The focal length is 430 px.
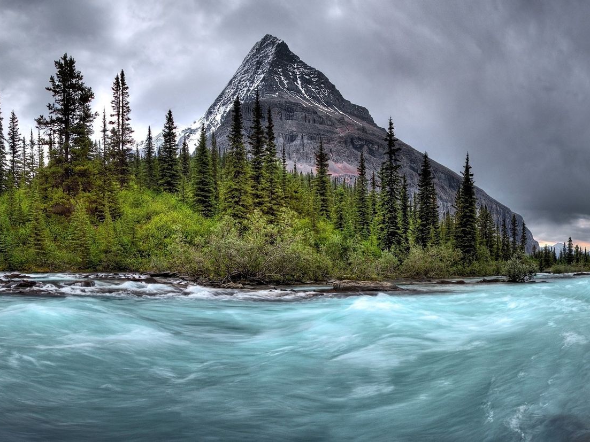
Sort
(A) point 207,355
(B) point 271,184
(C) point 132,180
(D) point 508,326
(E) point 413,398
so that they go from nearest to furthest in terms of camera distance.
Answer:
(E) point 413,398
(A) point 207,355
(D) point 508,326
(B) point 271,184
(C) point 132,180

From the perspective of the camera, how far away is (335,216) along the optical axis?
76.8 m

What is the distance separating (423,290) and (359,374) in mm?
22346

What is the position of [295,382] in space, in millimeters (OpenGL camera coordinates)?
(-1, -3320, -8774)

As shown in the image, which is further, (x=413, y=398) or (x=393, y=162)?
(x=393, y=162)

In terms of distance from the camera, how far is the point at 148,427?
6104 millimetres

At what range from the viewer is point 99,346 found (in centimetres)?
1107

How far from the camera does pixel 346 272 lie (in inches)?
1622

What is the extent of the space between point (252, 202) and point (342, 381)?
4578 centimetres

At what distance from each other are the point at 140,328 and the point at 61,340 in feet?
9.85

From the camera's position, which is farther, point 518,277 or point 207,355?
point 518,277

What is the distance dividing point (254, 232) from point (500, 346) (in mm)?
22774

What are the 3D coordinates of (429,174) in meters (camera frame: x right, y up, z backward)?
(23.78, 8.27, -78.20)

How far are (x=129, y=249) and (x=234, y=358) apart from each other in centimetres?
4099

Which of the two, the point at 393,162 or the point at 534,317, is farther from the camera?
the point at 393,162

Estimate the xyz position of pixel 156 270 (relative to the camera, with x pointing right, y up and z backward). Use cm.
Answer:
(-1365, -487, -4117)

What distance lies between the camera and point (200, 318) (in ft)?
55.6

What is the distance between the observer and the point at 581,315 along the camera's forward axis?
569 inches

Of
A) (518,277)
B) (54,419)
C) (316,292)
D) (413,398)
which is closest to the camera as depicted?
(54,419)

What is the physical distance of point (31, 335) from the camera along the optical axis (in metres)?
11.5

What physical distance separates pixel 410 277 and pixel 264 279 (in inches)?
892

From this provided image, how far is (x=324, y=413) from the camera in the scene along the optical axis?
23.2ft

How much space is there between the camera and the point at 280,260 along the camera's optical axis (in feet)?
107
